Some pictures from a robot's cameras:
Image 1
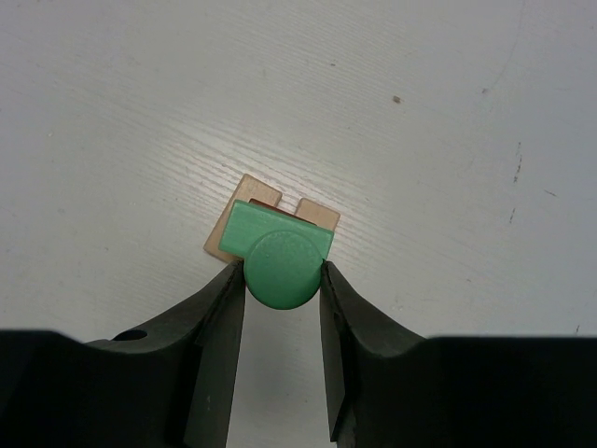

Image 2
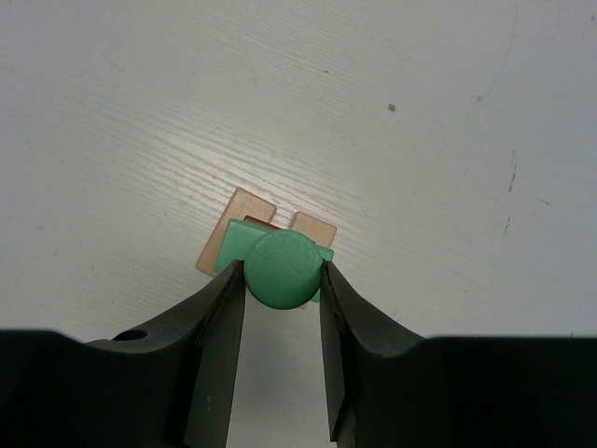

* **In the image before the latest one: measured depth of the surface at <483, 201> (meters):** 0.281
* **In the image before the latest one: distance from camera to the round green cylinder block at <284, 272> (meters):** 0.135
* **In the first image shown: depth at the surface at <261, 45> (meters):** 0.271
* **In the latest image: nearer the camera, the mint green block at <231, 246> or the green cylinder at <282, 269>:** green cylinder
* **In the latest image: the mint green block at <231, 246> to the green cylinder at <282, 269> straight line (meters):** 0.062
